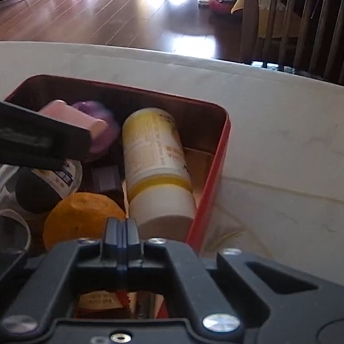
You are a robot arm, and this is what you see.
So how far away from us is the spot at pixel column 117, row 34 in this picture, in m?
The depth is 2.098m.
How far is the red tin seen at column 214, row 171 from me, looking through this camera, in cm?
It's about 20.9cm away.
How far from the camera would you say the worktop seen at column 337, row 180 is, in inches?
Somewhere near 11.1in.
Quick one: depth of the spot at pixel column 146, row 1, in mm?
Roughly 2492mm.
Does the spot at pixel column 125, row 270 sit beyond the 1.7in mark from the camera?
yes
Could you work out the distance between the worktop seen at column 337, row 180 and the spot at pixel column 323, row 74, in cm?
It's about 84.9cm.
